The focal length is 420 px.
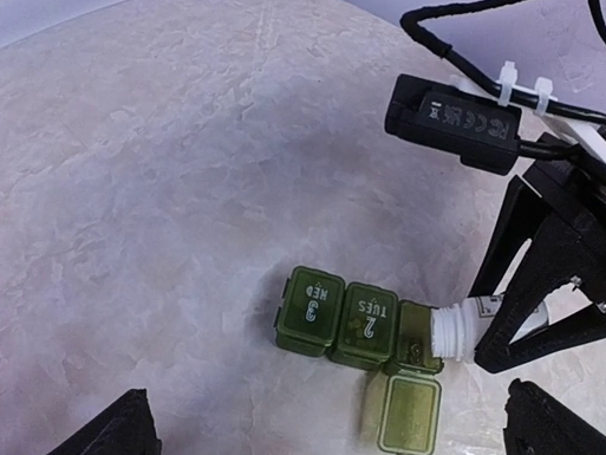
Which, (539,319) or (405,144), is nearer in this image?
(539,319)

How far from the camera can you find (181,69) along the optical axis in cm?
35.4

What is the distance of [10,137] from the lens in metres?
0.263

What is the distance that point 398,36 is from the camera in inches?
19.58

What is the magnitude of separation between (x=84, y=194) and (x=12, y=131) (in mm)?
102

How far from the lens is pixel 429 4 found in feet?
1.782

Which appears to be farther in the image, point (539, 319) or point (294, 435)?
point (294, 435)

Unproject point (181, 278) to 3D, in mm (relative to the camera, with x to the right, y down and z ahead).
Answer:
(-68, 29, 227)

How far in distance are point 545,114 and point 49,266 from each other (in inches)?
10.04

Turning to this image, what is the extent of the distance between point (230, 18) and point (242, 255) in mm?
328

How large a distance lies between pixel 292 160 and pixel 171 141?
9.0cm

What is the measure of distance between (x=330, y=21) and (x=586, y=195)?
0.431 metres

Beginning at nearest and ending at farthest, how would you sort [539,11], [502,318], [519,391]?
[519,391], [502,318], [539,11]

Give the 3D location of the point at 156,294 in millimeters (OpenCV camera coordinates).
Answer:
(-80, 37, 217)

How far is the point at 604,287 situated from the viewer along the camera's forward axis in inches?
5.23

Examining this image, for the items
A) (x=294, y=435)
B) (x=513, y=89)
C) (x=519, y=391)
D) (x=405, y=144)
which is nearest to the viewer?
(x=519, y=391)

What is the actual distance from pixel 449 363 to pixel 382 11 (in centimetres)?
56.8

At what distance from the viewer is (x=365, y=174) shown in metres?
0.308

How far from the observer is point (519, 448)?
8.4 centimetres

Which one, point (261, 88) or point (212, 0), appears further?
point (212, 0)

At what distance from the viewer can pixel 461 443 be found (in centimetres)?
19.2

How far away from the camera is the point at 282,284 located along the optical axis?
0.237 meters

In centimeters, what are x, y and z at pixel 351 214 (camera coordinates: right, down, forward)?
(3.3, -0.9, 28.1)
